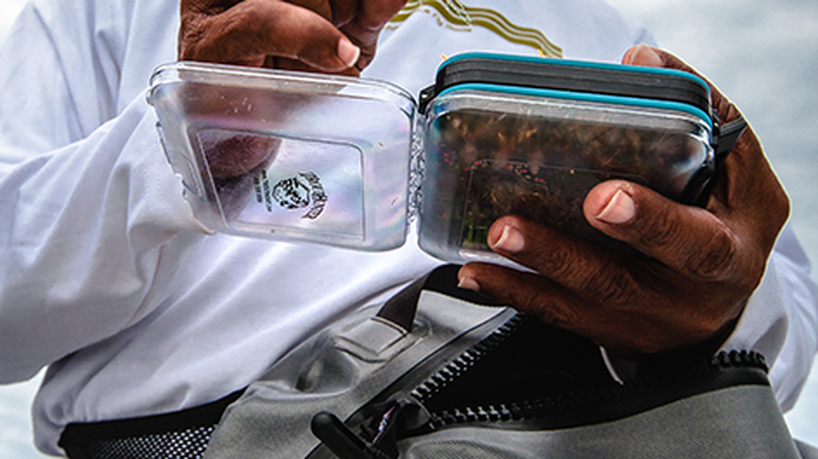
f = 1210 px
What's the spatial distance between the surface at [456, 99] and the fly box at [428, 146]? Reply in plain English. As the crow flies, the surface at [456, 99] to the fly box at [428, 146] is 2.7 centimeters.
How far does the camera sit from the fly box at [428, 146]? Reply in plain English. In camera coordinates, the fly box at [428, 146] has a depth of 47.9 centimeters.
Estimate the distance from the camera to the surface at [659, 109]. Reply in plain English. By my estimate, the surface at [659, 109] is 44.9 centimeters from the camera.
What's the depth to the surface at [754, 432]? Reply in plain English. The range from the camera to the surface at [754, 432] is 48.4 centimeters.
